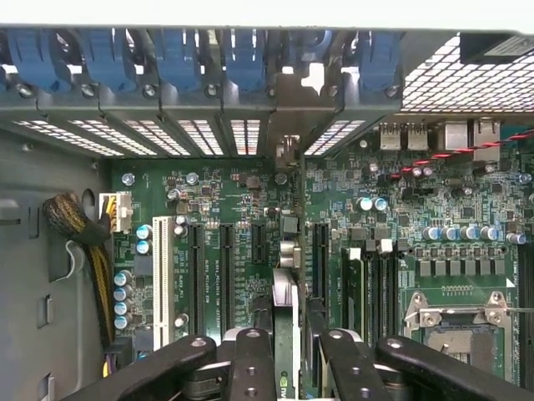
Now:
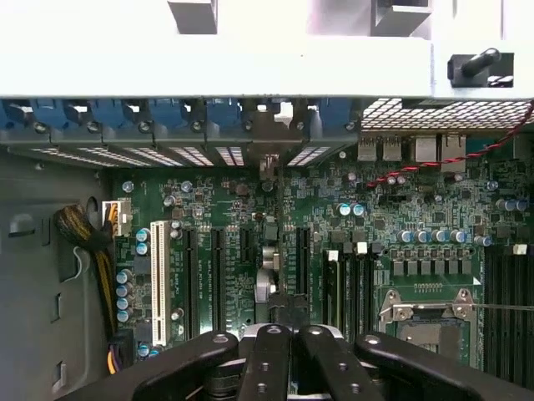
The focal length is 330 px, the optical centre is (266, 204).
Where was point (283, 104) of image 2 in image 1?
[312, 66]
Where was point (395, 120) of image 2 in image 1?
[427, 100]
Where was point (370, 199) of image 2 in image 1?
[392, 193]
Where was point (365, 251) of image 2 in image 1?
[390, 249]
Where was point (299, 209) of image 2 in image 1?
[315, 203]
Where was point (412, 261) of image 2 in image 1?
[440, 261]
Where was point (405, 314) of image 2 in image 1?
[433, 320]
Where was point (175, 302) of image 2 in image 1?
[179, 307]
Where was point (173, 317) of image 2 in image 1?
[176, 324]
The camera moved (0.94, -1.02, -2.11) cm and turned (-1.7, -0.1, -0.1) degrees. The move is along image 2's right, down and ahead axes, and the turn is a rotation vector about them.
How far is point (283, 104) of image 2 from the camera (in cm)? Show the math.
In image 1: (312, 66)
Lens distortion: small
Without the rotation = (312, 66) rotated by (1.7, 0.1, 0.1) degrees = (313, 54)
Parallax in y = 54 - 104 = -50 px
Pixels from centre = 54 - 204 = -150 px
Depth = (focal length * move down - pixels from centre * move ahead) / parallax = (330 * (-1.02) - (-150) * (-2.11)) / (-50) = (-336.6 - 316.5) / (-50) = -653.1 / (-50) = 13.1 cm
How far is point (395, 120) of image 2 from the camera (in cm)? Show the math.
In image 1: (427, 100)
Lens distortion: small
Without the rotation = (427, 100) rotated by (1.7, 0.1, 0.1) degrees = (430, 89)
Parallax in x = 430 - 395 = 35 px
Pixels from centre = 430 - 266 = 164 px
Depth = (focal length * move right - pixels from centre * move ahead) / parallax = (330 * 0.94 - 164 * (-2.11)) / 35 = (310.2 - (-346.04)) / 35 = 656.24 / 35 = 18.7 cm
